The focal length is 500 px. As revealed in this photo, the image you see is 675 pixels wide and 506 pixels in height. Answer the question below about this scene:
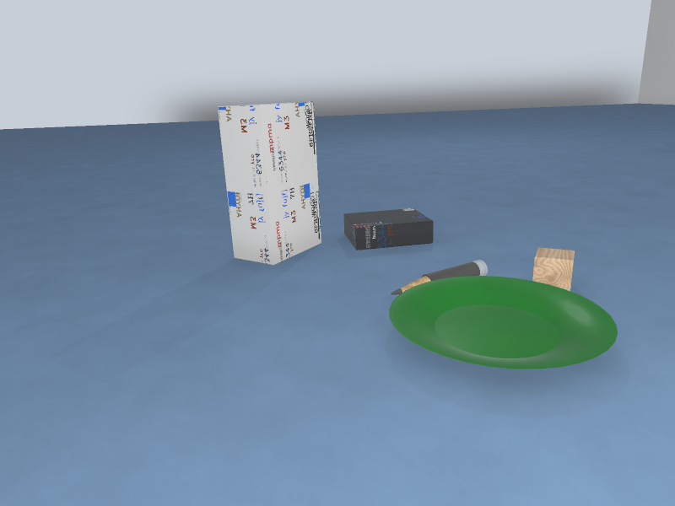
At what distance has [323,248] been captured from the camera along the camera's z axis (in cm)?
63.0

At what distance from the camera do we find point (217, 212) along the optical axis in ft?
2.83

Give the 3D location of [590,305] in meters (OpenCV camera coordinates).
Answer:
(0.201, 0.042, 0.394)

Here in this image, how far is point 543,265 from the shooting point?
0.46 meters

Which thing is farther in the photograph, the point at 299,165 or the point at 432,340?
the point at 299,165

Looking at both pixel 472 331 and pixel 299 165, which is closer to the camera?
pixel 472 331

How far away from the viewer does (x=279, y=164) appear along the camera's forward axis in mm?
559

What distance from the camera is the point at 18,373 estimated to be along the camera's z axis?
1.194 feet

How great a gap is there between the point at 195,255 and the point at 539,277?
40.3 centimetres

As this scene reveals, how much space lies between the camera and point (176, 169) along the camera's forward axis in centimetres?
142.9

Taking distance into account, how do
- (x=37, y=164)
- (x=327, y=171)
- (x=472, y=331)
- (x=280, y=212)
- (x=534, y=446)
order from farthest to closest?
(x=37, y=164) → (x=327, y=171) → (x=280, y=212) → (x=472, y=331) → (x=534, y=446)

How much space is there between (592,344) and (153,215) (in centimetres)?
72.9

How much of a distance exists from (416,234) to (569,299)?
0.24m

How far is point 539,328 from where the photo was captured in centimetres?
38.7

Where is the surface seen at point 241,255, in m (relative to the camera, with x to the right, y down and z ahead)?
(-0.116, 0.003, 0.597)

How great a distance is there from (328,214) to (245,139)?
28.5 centimetres

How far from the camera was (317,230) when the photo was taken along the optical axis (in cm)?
63.9
